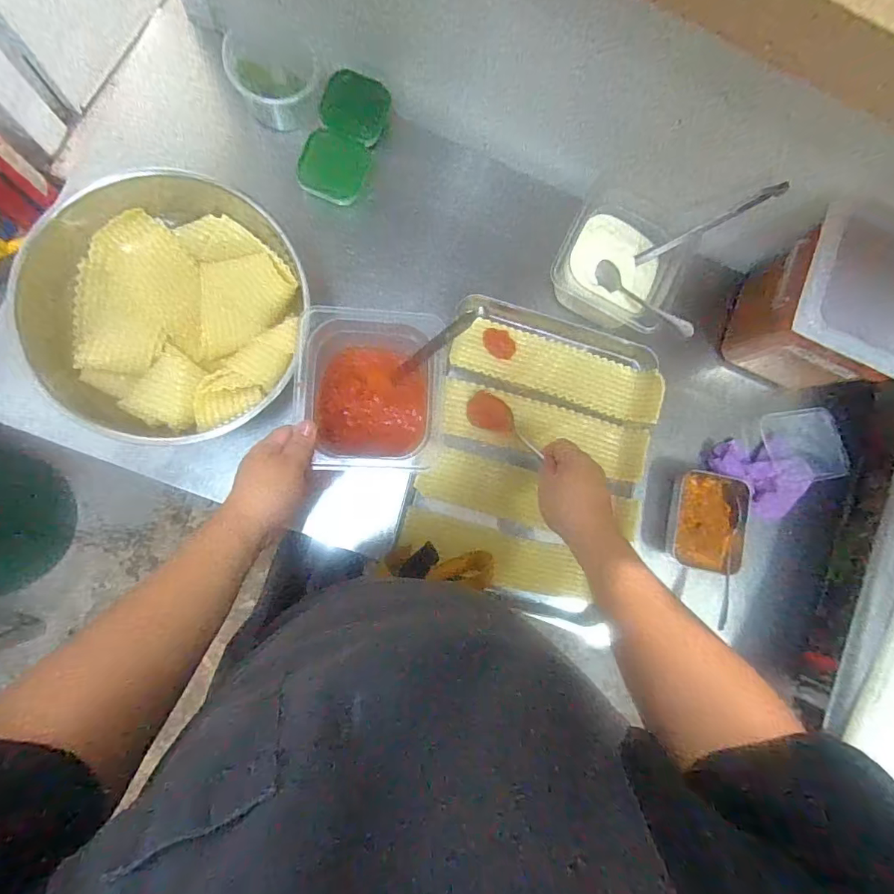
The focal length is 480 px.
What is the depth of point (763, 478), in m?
0.69
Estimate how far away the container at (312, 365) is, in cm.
59.1
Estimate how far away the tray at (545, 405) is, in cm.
68.5
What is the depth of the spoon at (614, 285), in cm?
65.4
